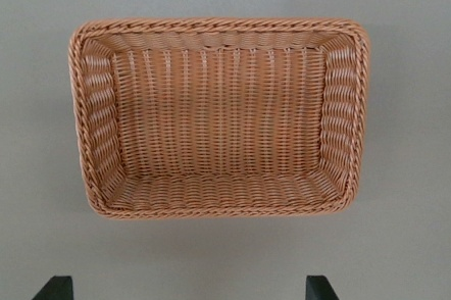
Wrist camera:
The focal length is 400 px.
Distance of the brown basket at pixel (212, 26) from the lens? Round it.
44 cm
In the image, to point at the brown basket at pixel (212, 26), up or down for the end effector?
up
